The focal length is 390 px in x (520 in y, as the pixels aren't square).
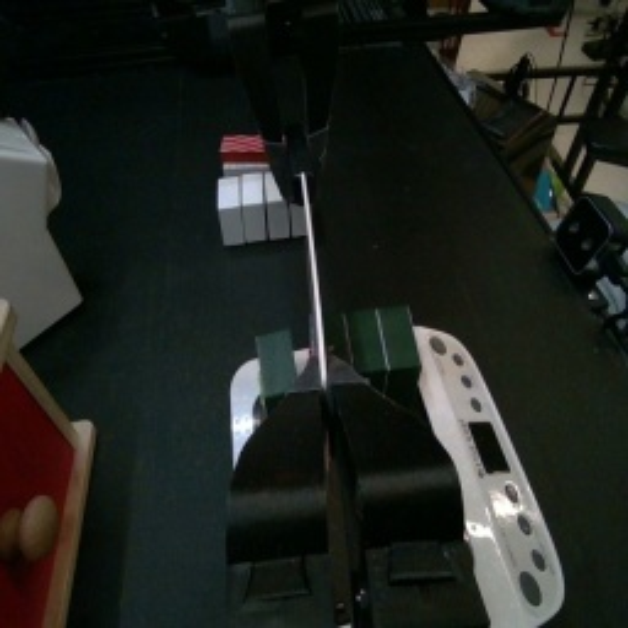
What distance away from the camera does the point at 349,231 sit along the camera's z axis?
0.403 m

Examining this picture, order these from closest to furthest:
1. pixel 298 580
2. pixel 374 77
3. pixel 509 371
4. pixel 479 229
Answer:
pixel 298 580, pixel 509 371, pixel 479 229, pixel 374 77

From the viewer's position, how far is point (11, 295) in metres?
0.302

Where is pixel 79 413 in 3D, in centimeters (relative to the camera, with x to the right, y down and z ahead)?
(-18.6, 5.7, 30.1)

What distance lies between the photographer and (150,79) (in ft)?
1.904

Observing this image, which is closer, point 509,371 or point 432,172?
point 509,371

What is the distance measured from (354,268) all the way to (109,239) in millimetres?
257

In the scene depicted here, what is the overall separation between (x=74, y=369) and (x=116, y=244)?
0.387 feet

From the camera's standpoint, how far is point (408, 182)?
443 millimetres

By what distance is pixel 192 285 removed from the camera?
1.204ft

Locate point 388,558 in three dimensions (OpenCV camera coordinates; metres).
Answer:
(0.014, 0.035, 0.073)

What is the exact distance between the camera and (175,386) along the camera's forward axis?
31.2 cm

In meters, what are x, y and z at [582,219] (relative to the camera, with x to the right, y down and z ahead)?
(0.247, -0.067, 0.352)

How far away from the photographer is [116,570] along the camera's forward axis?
24.5 cm

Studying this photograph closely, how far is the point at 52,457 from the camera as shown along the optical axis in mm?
244

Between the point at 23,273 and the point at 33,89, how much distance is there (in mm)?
391

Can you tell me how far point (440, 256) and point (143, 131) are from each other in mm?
398

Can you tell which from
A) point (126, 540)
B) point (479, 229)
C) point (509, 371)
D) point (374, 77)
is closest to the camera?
point (126, 540)

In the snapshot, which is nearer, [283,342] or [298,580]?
[298,580]

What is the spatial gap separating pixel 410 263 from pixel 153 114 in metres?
0.392

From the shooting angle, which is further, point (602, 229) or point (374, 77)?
point (374, 77)

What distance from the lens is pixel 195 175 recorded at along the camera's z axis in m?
0.455

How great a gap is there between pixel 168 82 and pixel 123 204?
224 millimetres
